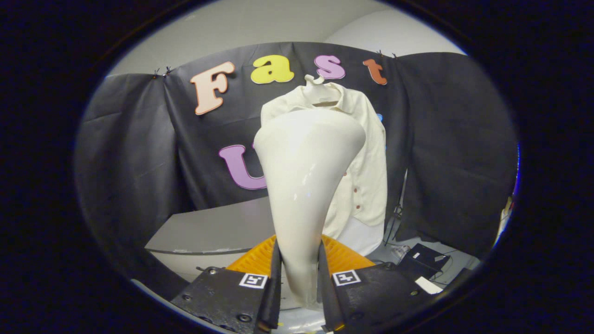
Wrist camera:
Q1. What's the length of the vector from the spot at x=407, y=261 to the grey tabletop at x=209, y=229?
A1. 117.7 centimetres

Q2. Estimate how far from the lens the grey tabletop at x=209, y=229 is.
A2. 40.1 centimetres

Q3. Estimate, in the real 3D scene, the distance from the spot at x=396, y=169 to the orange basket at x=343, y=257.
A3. 102.2 centimetres

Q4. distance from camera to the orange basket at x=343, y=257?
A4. 8.9 centimetres

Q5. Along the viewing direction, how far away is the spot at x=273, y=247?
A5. 10.7 centimetres

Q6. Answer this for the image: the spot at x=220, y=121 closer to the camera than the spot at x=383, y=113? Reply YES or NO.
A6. YES

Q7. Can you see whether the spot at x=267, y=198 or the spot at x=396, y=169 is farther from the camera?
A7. The spot at x=396, y=169

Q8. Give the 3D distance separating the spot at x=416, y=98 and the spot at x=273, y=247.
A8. 114.5 centimetres

